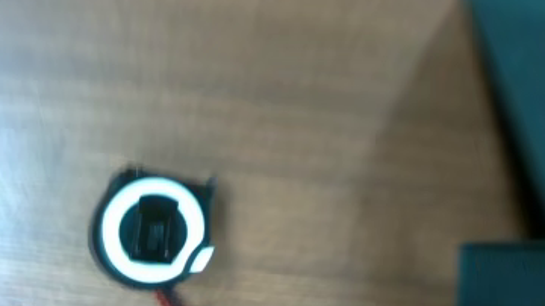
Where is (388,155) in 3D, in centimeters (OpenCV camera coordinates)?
(7.0, 0.1, 29.6)

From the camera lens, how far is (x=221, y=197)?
268 millimetres

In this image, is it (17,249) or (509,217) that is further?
(509,217)

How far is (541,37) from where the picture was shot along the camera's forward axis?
327 millimetres

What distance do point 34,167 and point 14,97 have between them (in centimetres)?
3.8

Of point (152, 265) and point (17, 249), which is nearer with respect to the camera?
point (152, 265)

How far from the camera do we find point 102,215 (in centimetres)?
21.7

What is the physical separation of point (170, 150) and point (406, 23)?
0.558ft

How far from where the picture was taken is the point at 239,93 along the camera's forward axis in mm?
281

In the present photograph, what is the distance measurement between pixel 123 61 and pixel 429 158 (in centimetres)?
18.8

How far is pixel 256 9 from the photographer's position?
0.962 feet

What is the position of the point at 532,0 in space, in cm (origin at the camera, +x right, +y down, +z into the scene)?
(18.2, -10.7, 34.2)

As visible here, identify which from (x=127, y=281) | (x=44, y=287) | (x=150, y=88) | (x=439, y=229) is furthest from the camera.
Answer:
(x=439, y=229)

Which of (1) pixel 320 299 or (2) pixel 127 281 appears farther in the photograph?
(1) pixel 320 299

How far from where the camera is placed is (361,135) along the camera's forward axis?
0.294m

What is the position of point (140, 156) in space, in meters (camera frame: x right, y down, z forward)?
(-0.070, 0.002, 0.262)

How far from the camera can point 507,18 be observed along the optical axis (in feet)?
1.086

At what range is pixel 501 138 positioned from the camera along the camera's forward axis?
316mm

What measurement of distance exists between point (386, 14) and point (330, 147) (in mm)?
97

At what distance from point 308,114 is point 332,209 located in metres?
0.057

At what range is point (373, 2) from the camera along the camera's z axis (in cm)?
31.2

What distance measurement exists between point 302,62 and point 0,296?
20.1 cm

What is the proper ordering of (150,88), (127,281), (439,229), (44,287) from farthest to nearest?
1. (439,229)
2. (150,88)
3. (44,287)
4. (127,281)
